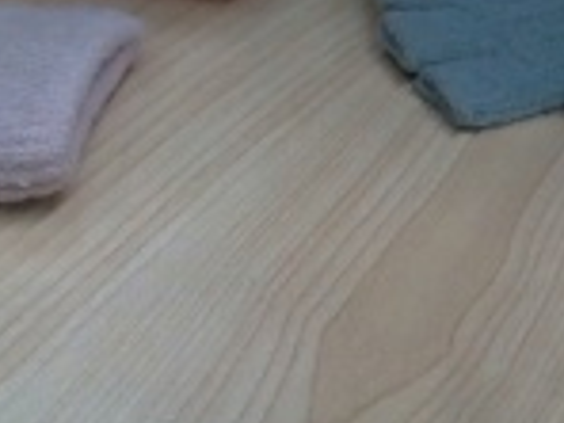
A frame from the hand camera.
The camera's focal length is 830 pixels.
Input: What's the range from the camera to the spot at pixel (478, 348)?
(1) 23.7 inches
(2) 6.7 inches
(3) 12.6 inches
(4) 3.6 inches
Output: (2)
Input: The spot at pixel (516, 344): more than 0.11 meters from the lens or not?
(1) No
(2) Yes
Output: (2)
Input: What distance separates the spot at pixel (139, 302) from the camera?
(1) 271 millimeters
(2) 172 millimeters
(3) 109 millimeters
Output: (2)
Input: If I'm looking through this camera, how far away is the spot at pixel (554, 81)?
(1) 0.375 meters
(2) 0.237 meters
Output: (2)
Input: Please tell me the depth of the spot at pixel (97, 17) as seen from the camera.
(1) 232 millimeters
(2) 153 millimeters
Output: (1)
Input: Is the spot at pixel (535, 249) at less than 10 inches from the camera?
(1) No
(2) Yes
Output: (2)
